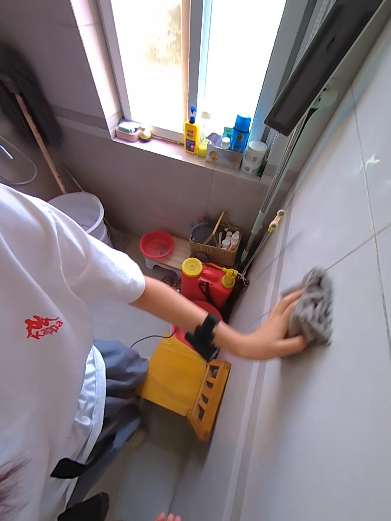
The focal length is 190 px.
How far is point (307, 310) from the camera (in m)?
0.28
